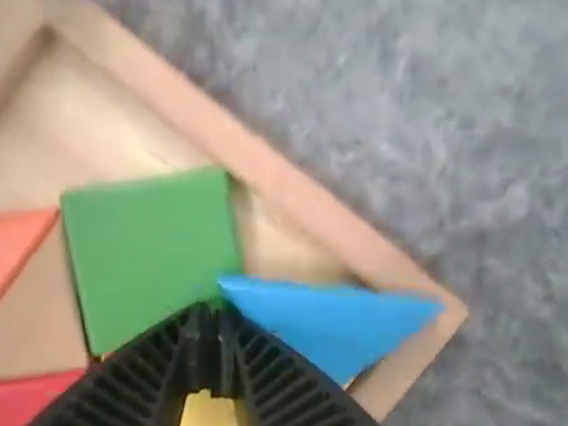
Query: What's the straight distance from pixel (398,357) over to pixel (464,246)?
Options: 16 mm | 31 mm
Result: 31 mm
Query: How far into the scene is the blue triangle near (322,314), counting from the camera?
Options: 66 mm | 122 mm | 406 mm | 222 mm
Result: 122 mm
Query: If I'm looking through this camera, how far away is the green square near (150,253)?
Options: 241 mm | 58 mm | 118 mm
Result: 118 mm
